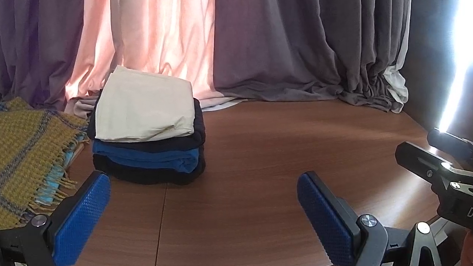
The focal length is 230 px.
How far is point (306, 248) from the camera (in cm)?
31.2
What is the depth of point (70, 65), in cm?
68.0
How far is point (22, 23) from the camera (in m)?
0.539
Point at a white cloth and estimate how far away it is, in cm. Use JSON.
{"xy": [139, 106], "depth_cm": 43.7}
